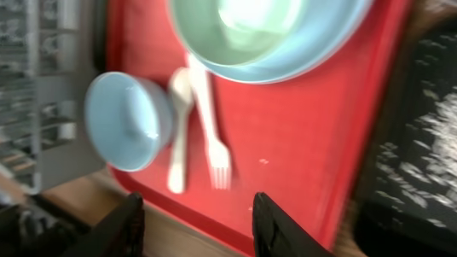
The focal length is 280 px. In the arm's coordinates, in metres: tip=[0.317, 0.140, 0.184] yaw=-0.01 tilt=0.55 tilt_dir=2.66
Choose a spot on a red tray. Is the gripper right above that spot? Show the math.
Red tray: at (294, 135)
Going straight down, the gripper lands at: (296, 107)
Error right in the picture ≈ -0.001 m
Error up in the picture ≈ -0.027 m
Picture right, in the arm's axes = (cos(yaw), sin(yaw)) = (cos(-0.01), sin(-0.01)) = (1.000, -0.010)
Picture up, in the arm's axes = (-sin(yaw), cos(yaw)) = (0.010, 1.000)
Move = error right × picture right + error up × picture up = -0.001 × (1.000, -0.010) + (-0.027) × (0.010, 1.000) = (-0.001, -0.027) m
New position = tip + move = (0.317, 0.140) + (-0.001, -0.027) = (0.316, 0.113) m
Length of the move = √((-0.001)² + (-0.027)²) = 0.027 m
Lined up (within 0.02 m)? 0.027 ≥ 0.02, so no
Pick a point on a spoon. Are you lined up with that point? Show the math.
Spoon: at (180, 88)
Going straight down, the gripper lands at: (296, 107)
Error right in the picture ≈ -0.130 m
Error up in the picture ≈ 0.010 m
Picture right, in the arm's axes = (cos(yaw), sin(yaw)) = (cos(-0.01), sin(-0.01)) = (1.000, -0.010)
Picture up, in the arm's axes = (-sin(yaw), cos(yaw)) = (0.010, 1.000)
Move = error right × picture right + error up × picture up = -0.130 × (1.000, -0.010) + 0.010 × (0.010, 1.000) = (-0.130, 0.011) m
New position = tip + move = (0.317, 0.140) + (-0.130, 0.011) = (0.187, 0.151) m
Length of the move = √((-0.130)² + 0.011²) = 0.130 m
Lined up (within 0.02 m)? 0.130 ≥ 0.02, so no
